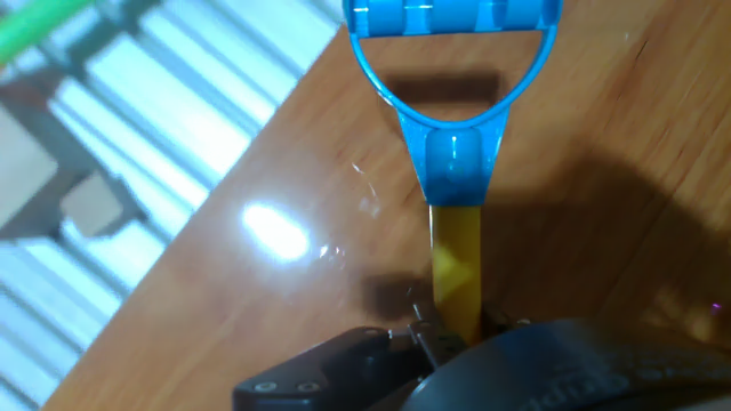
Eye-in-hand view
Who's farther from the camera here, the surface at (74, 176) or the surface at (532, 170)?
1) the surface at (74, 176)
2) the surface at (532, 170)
2
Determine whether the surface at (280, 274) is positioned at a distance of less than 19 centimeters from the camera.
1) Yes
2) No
2
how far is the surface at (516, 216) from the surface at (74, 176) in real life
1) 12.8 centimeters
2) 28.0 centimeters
2
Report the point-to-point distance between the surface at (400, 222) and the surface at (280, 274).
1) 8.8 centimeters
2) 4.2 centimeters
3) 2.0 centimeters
1
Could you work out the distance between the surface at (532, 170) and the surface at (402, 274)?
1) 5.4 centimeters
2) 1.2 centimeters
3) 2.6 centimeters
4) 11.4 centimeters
4
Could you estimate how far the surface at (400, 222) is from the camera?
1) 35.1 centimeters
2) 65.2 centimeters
1
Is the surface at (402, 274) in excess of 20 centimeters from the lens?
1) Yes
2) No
1
